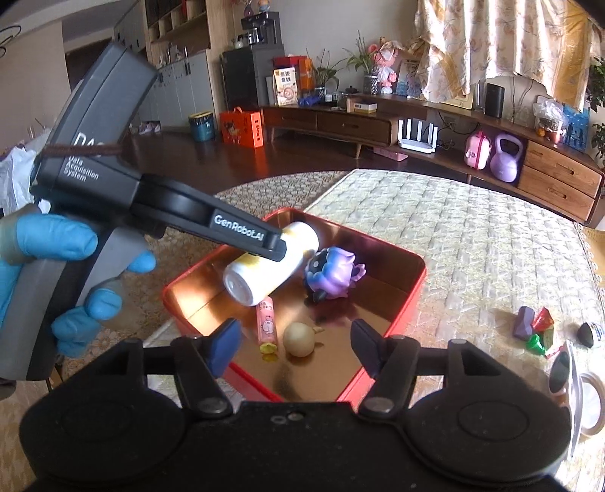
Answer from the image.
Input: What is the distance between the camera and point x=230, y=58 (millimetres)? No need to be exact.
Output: 1984mm
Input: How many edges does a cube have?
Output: Twelve
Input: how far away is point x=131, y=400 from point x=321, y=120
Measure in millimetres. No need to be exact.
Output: 2046mm
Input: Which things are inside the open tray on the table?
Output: A white bottle, a shiny figurine, a small tube and a round ball-like object
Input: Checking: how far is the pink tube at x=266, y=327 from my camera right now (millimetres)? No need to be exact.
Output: 246mm
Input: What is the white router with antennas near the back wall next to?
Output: A pink container and a low wooden cabinet
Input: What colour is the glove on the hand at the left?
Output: The glove is blue.
